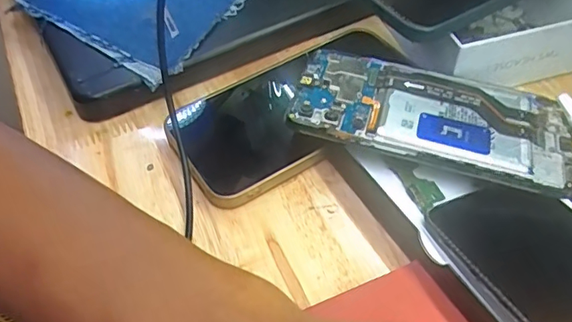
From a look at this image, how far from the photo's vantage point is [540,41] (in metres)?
0.309

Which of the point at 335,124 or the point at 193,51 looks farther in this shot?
the point at 193,51

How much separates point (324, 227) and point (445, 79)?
115 mm

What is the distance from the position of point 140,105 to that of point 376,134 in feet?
0.510

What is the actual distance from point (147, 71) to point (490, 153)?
0.687 ft

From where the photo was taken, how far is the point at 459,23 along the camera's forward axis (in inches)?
11.93

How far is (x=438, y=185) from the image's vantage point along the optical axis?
283 millimetres

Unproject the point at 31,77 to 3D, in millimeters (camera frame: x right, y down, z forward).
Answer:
(-178, -58, 353)

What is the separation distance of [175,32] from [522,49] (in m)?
0.219

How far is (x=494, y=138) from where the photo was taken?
27.7 centimetres

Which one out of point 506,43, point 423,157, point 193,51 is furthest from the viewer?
point 193,51

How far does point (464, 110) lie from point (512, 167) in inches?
1.72

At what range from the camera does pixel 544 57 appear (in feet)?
1.064

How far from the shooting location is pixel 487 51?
30.3cm

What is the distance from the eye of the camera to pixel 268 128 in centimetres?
56.8

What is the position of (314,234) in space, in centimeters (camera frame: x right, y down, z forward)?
(1.5, 3.9, 27.3)

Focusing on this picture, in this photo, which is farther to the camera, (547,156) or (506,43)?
(506,43)

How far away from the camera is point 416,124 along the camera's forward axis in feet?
0.920

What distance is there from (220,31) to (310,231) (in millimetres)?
160

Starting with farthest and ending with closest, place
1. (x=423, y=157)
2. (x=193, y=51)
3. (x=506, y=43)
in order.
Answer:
(x=193, y=51) > (x=506, y=43) > (x=423, y=157)

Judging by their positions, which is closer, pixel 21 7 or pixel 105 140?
pixel 105 140

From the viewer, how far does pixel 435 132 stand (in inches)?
10.90

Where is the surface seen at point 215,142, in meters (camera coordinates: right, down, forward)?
(-0.075, -0.020, 0.541)
